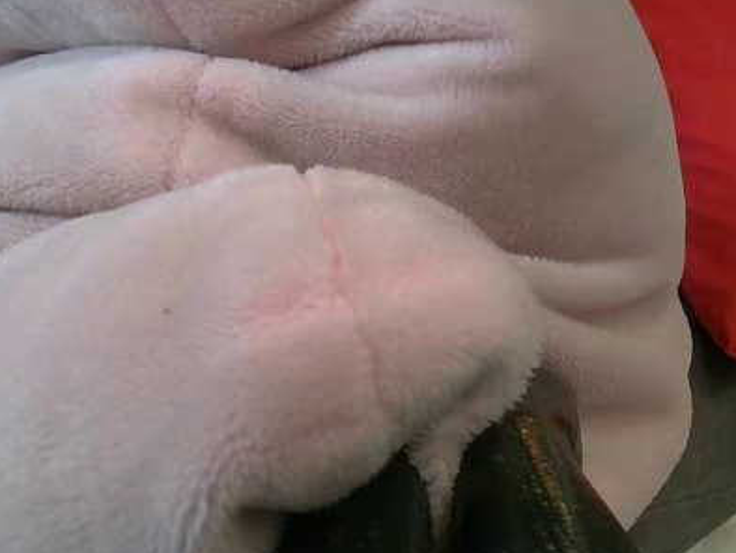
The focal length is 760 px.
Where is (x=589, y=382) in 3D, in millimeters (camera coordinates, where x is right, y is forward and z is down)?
(35, 118, 17)

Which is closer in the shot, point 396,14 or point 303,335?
point 303,335

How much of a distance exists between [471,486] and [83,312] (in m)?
0.036

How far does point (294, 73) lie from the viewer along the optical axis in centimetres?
10.1

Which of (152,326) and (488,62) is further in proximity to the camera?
(488,62)

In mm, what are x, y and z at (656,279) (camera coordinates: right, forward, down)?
(51, 136, 1)

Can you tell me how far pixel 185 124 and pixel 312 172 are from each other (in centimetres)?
2.6

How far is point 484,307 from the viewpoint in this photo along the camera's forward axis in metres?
0.066

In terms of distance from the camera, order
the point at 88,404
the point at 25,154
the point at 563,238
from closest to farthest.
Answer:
1. the point at 88,404
2. the point at 25,154
3. the point at 563,238

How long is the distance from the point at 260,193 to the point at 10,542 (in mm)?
37

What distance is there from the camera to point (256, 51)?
0.103 m

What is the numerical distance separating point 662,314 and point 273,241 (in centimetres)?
9.7

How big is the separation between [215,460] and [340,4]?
2.69 inches

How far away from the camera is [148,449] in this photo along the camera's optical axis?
0.056 metres

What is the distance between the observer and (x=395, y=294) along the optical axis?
0.213ft

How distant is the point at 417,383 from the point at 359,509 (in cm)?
1.1

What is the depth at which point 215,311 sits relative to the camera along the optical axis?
61 millimetres

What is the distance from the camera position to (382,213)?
7.1 centimetres

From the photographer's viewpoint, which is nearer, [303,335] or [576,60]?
[303,335]

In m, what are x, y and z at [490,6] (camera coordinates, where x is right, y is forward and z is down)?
(0.016, 0.102, -0.035)

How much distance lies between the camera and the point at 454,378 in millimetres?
65

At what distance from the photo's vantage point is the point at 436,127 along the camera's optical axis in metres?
0.098

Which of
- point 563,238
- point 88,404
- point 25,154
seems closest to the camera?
point 88,404
